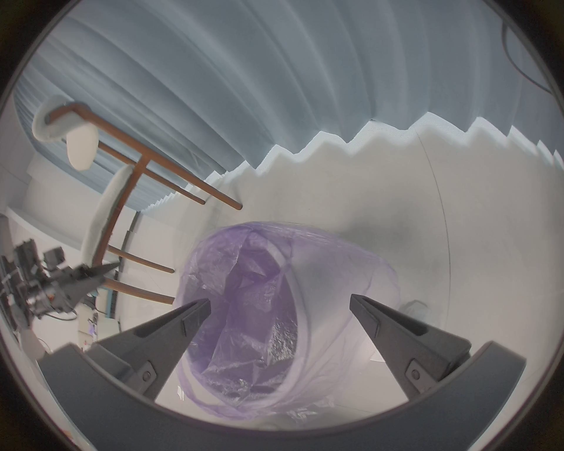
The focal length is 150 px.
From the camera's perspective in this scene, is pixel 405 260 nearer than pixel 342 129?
Yes

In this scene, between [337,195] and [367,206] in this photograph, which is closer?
[367,206]

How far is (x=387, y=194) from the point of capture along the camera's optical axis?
33.9cm

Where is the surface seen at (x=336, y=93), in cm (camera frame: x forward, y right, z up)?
(29.1, 13.8, 33.1)

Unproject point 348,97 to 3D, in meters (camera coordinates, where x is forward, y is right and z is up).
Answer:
(0.313, 0.182, 0.347)

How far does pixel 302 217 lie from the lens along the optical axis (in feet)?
1.471

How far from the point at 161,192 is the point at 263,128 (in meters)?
1.290

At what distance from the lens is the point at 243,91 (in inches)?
15.12

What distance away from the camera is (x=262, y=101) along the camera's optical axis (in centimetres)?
35.6

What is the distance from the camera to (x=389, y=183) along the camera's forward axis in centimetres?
34.4

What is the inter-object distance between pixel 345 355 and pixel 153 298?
0.556 m

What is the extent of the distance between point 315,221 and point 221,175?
25.83 inches

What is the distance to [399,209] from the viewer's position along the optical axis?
12.23 inches

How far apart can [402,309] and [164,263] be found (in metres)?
1.215

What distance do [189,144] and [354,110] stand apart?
0.657m

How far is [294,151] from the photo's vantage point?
20.75 inches

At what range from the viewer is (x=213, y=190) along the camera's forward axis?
50.7 cm

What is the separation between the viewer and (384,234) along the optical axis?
1.027 feet

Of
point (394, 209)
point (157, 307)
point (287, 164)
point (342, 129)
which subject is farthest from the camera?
point (157, 307)

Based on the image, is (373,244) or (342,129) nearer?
(373,244)

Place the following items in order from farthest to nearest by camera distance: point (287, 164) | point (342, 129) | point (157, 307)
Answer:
point (157, 307) > point (287, 164) > point (342, 129)

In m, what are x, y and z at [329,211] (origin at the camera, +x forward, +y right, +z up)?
(0.410, 0.133, 0.041)

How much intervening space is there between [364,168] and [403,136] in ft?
0.633
